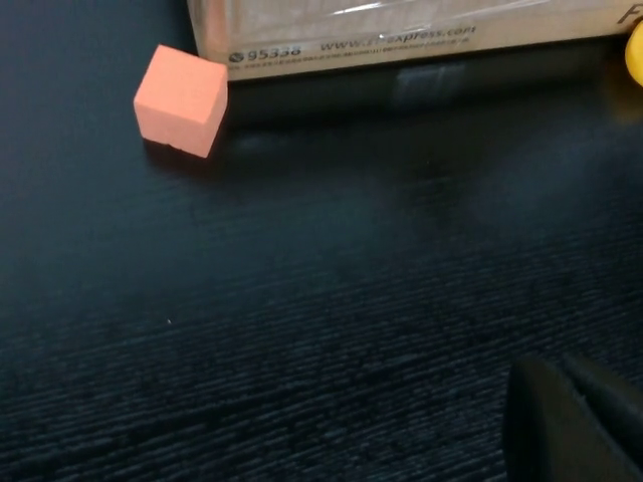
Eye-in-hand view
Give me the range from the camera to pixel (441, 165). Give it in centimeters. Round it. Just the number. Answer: 36
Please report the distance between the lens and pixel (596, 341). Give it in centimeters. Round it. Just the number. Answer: 33
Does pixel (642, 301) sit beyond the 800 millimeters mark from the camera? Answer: no
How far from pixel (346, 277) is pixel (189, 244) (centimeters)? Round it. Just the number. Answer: 8
